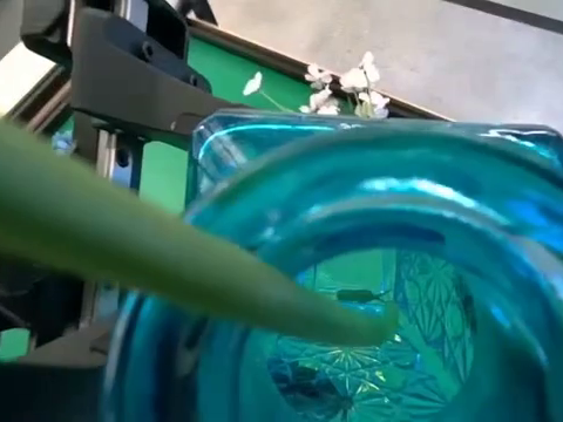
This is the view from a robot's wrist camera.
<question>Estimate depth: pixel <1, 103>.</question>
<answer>60.3 centimetres</answer>
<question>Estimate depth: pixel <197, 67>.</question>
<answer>56.8 centimetres</answer>
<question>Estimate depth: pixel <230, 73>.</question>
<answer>55.3 centimetres</answer>
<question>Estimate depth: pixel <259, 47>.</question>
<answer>55.4 centimetres</answer>
